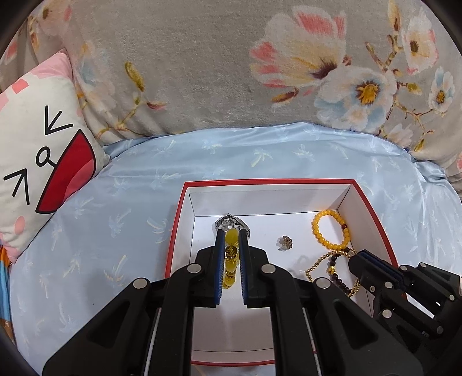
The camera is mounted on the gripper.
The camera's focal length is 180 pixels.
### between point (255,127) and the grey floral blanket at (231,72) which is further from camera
Point (255,127)

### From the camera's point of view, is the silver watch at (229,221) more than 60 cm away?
No

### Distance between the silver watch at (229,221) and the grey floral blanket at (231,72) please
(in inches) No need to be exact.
10 in

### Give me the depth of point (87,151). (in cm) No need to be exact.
29 cm

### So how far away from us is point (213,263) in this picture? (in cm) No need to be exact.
8 cm

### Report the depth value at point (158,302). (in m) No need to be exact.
0.06 m

